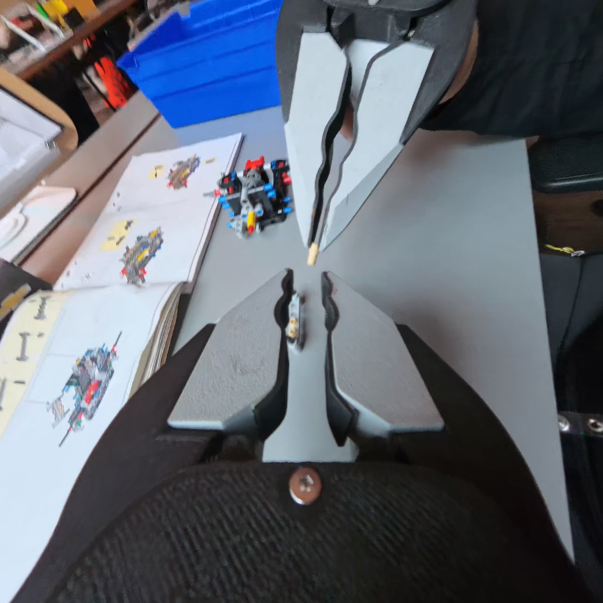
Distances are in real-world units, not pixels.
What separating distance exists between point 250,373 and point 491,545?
0.06 metres

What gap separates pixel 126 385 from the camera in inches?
8.28

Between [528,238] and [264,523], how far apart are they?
244 millimetres

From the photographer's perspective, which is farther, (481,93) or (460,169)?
(460,169)

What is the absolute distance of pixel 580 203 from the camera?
0.93m

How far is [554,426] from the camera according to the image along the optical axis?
14.0cm

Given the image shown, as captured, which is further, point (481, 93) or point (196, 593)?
point (481, 93)

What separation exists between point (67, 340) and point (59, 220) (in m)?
0.28

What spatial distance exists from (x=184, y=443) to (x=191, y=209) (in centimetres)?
31.9

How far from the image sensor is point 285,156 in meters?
0.34

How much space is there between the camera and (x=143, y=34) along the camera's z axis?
2.011 ft

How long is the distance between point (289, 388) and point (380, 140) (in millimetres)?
159

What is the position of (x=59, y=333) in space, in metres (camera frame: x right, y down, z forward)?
(-0.234, 0.030, 0.267)

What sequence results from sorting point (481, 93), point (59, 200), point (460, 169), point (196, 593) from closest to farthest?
1. point (196, 593)
2. point (481, 93)
3. point (460, 169)
4. point (59, 200)

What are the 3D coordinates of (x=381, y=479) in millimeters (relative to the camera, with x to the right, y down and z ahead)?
(15, 33, 51)

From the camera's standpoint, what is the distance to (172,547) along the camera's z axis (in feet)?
0.14

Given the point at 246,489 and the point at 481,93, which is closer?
the point at 246,489

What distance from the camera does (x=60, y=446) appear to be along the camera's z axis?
21.3cm

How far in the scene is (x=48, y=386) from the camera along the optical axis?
0.806 feet

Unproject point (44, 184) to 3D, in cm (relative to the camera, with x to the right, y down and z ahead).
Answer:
(-47.7, -21.9, 50.9)

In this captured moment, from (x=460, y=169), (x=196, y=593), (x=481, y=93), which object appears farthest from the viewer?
(x=460, y=169)

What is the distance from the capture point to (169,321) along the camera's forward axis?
0.775 feet

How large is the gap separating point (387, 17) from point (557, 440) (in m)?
0.22
